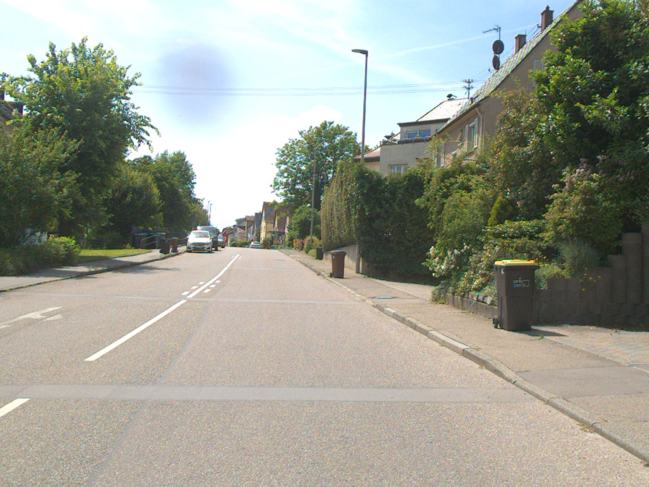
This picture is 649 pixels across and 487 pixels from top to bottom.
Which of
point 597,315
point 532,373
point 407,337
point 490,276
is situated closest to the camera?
point 532,373

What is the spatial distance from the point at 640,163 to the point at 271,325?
693 cm

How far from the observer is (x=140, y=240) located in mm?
54246

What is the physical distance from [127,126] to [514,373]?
1144 inches

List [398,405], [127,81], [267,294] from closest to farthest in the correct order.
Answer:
1. [398,405]
2. [267,294]
3. [127,81]

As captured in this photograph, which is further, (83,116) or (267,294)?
(83,116)

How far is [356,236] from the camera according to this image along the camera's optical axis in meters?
30.1

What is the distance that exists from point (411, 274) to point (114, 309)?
15984 mm

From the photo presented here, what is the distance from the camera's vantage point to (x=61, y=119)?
31665 mm

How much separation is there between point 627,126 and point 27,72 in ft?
93.6

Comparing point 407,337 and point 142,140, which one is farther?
point 142,140

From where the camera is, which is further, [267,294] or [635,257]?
[267,294]

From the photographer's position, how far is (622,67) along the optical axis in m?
14.2

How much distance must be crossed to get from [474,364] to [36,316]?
27.4 ft

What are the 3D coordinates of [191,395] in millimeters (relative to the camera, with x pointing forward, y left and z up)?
(7510, 1289, -1410)

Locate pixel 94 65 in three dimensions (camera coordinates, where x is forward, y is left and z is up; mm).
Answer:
(34352, 10243, 7547)

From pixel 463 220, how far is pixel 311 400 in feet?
34.8

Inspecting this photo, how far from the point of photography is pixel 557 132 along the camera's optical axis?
1502cm

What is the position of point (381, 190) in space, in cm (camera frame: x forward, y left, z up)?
(2966, -220, 195)

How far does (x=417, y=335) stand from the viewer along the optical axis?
12463 mm

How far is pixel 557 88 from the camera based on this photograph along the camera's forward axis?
15.2 m

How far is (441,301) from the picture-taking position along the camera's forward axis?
17.3 meters

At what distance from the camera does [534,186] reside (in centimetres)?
1571
